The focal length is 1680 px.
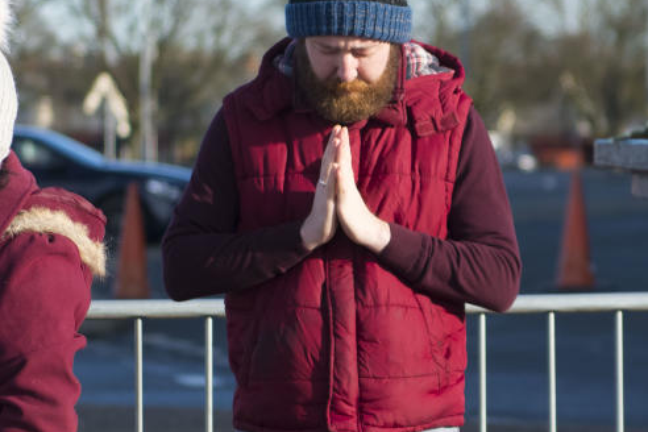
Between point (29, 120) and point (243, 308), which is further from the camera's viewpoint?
point (29, 120)

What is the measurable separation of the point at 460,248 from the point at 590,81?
62.4 metres

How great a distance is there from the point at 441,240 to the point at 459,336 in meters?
0.21

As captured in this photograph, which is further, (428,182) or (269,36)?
(269,36)

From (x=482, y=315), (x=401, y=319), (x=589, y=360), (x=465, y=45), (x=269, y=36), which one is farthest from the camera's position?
(x=465, y=45)

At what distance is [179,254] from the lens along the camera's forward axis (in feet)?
9.63

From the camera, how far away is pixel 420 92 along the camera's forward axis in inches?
114

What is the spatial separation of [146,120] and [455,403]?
43141mm

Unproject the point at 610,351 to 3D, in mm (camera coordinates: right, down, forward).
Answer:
(1912, 901, 11198)

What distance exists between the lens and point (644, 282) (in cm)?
1547

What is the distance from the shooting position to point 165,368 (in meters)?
10.6

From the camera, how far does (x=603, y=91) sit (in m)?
65.0

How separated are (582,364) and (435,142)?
7904mm

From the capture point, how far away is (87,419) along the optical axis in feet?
28.0

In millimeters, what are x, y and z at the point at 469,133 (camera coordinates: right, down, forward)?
(254, -144, 2940)

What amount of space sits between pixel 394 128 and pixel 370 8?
0.21 meters

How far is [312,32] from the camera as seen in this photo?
9.27ft

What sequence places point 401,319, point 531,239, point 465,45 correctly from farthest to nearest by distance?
point 465,45, point 531,239, point 401,319

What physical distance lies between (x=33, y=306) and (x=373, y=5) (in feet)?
2.43

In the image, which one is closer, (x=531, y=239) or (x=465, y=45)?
(x=531, y=239)

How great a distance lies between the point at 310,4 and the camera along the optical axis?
282cm

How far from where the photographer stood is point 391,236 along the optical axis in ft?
9.09

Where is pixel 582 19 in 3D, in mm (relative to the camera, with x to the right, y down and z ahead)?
(9752, -7421, 63305)
